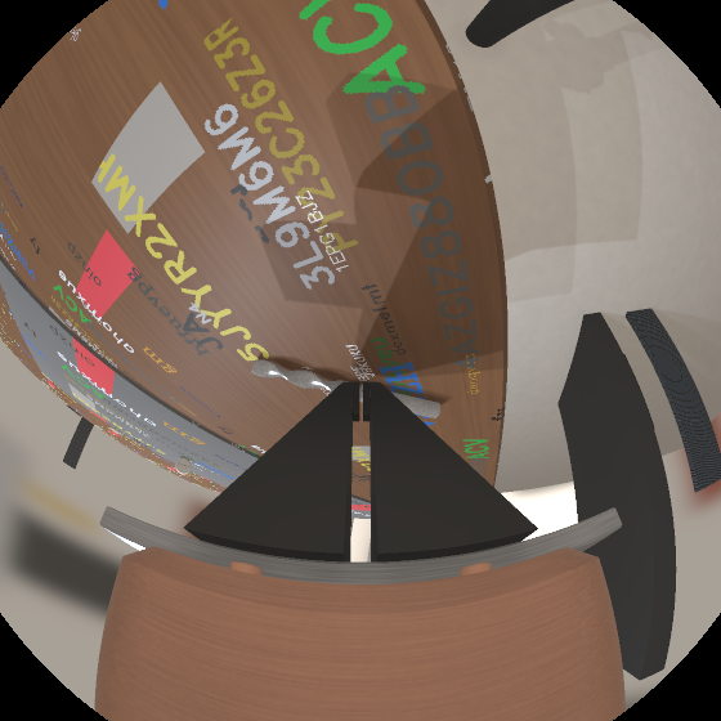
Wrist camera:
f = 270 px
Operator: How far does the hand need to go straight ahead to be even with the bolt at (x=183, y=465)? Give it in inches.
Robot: approx. 3.3 inches
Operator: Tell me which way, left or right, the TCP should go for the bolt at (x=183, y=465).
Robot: left
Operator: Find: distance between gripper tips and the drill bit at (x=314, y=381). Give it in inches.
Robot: approx. 0.7 inches
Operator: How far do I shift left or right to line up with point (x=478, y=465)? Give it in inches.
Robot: right 3.1 inches
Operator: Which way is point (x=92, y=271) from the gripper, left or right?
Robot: left
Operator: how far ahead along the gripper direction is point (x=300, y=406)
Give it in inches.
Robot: approx. 0.6 inches
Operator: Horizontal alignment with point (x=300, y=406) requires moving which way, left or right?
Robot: left
